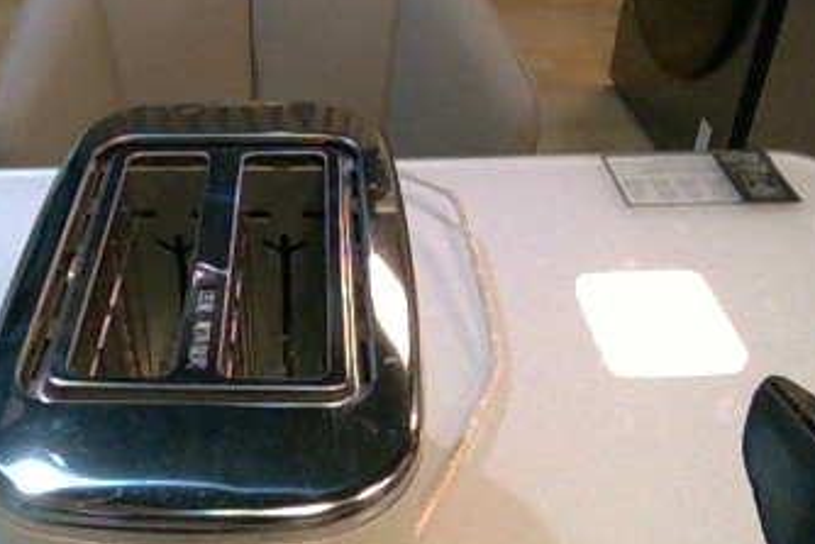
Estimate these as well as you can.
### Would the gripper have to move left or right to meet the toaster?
left

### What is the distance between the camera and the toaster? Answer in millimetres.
roughly 311 mm

